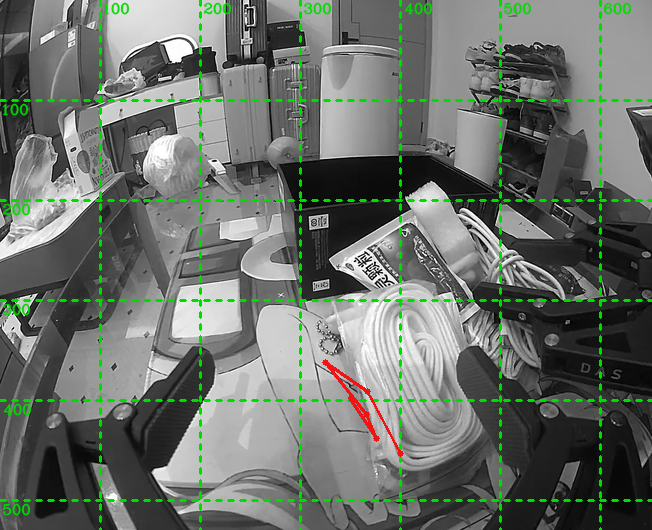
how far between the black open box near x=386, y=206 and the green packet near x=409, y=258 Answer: 39 mm
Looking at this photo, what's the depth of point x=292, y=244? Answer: 224 mm
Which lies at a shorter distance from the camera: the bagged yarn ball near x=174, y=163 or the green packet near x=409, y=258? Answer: The green packet
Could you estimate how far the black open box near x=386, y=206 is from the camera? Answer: 189 mm
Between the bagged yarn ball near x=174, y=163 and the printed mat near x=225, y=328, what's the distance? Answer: 329 mm
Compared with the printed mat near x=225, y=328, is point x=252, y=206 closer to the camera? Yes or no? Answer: No
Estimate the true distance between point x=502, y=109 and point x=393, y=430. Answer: 2035 mm
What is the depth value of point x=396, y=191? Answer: 313 mm
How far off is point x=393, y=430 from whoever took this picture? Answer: 103 mm
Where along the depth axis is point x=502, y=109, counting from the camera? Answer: 1422 mm
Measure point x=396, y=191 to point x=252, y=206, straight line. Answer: 186 mm
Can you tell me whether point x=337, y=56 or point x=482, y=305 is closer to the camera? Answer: Point x=482, y=305
